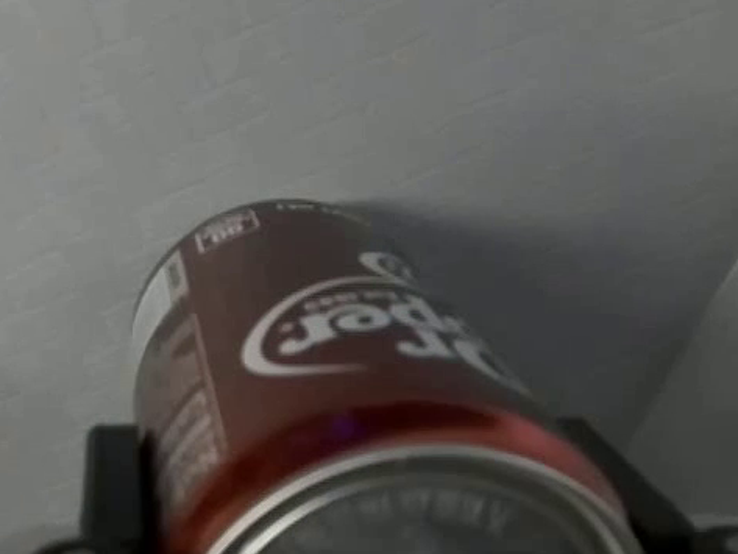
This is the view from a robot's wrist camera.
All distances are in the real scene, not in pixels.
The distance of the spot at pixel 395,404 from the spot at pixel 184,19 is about 0.115 m.
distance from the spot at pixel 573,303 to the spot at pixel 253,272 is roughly 0.089 m
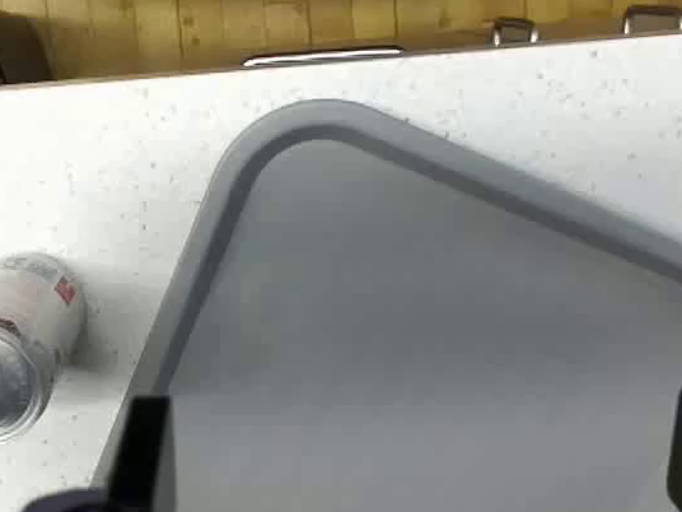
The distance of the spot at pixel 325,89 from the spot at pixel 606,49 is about 0.133 m.
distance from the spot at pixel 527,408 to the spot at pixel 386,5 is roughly 0.893 m
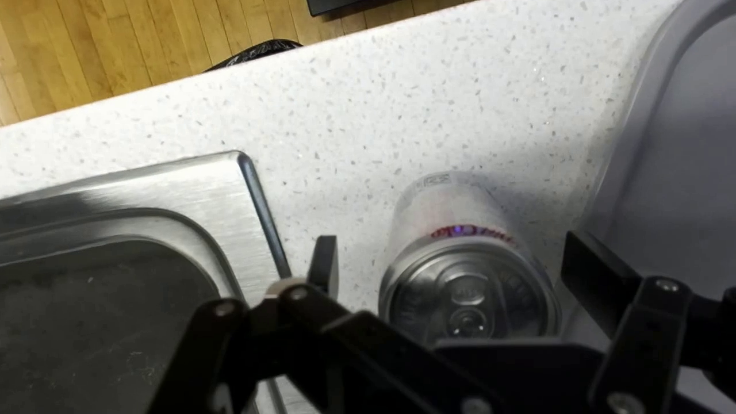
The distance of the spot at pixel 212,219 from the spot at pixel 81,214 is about 0.080 m.
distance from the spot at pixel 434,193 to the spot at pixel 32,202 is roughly 0.237 m
